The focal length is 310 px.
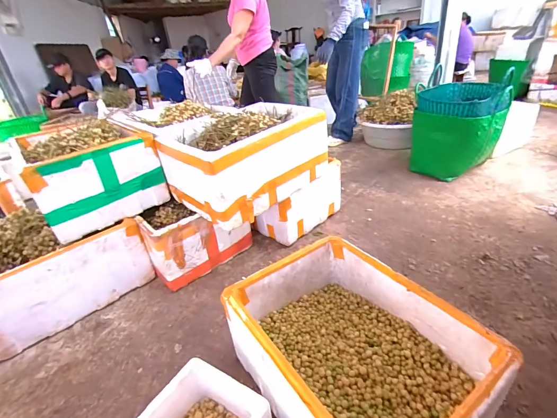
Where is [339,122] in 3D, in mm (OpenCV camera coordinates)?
(489, -690, 2445)

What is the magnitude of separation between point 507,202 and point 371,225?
2.373 feet

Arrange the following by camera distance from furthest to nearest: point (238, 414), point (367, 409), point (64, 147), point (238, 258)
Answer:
point (238, 258) → point (64, 147) → point (238, 414) → point (367, 409)

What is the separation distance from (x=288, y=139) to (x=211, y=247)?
545mm

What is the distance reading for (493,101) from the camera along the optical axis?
1.618 meters

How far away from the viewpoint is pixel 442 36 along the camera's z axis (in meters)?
2.156

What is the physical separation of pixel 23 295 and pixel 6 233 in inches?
9.30

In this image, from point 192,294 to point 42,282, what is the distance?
0.491 meters

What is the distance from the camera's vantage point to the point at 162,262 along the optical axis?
116.1cm

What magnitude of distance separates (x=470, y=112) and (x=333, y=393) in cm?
157.9

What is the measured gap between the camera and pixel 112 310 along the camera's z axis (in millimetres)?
1176

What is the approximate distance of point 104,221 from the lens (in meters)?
1.151

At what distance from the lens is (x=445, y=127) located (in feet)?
5.526

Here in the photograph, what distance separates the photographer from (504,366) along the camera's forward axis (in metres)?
0.619

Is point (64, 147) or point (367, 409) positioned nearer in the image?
point (367, 409)

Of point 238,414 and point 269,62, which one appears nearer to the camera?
point 238,414

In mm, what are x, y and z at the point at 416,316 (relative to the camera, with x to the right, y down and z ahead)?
(380, 295, 843)

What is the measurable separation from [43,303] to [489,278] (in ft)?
5.348

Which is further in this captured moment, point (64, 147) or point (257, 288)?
point (64, 147)

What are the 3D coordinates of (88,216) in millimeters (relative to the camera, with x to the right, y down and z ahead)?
(-686, 28, 1111)

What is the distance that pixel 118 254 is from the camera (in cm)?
118.4

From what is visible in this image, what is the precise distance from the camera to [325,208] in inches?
60.52

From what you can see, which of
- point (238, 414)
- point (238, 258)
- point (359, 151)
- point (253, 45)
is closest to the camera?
point (238, 414)
